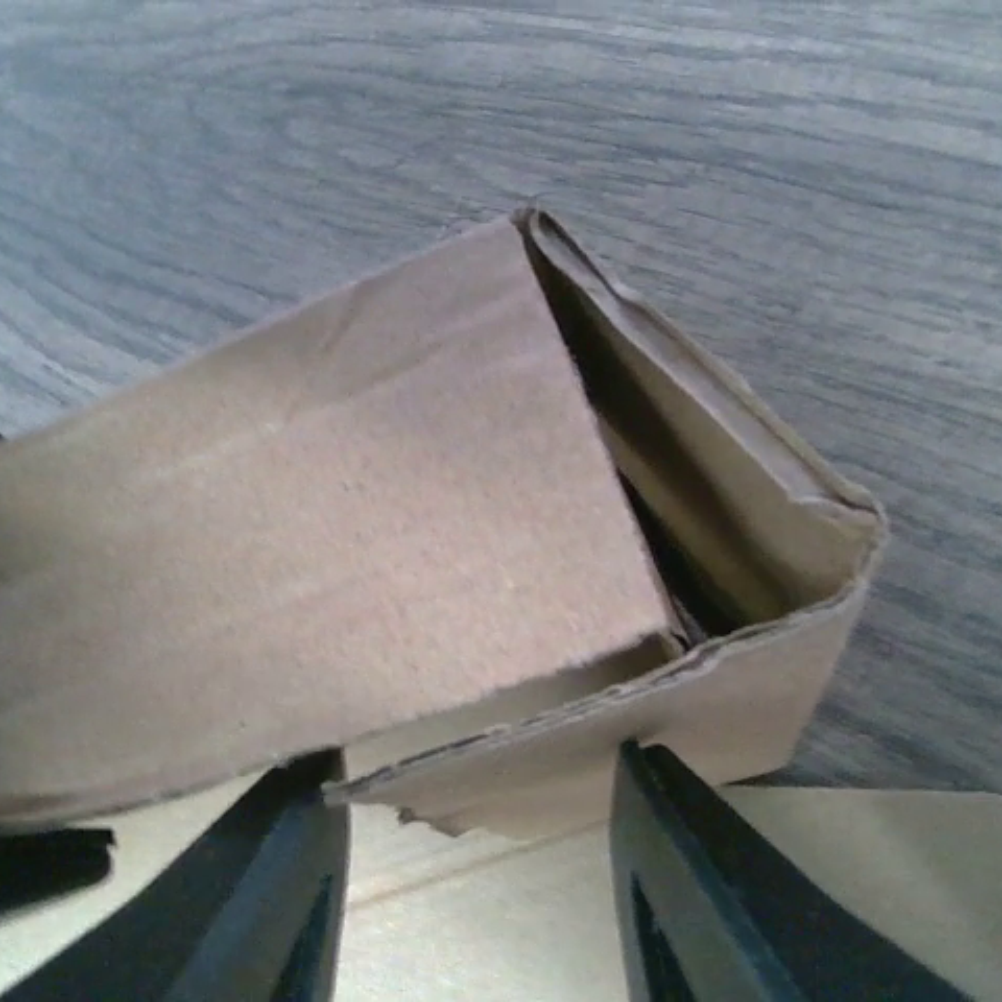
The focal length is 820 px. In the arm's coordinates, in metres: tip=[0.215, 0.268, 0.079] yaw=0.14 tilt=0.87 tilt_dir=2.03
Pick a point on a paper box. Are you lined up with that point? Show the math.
Paper box: at (462, 527)
Going straight down, the gripper lands at: (479, 795)
Offset right in the image: about 0.008 m, ignoring height (the point only appears left of the landing spot because of the viewpoint)
Offset up in the image: about 0.023 m
Image right, in the arm's axes = (cos(yaw), sin(yaw)) = (cos(0.14), sin(0.14)) = (0.990, 0.140)
Image up, in the arm's axes = (-sin(yaw), cos(yaw)) = (-0.140, 0.990)
Move = offset right * image right + offset up * image up = 0.008 * (0.990, 0.140) + 0.023 * (-0.140, 0.990) = (0.005, 0.024) m
Target = tip + move = (0.215, 0.268) + (0.005, 0.024) = (0.220, 0.292) m
Distance to move = sqrt(0.005^2 + 0.024^2) = 0.025 m
Lined up (within 0.02 m)? 0.025 >= 0.02, so no
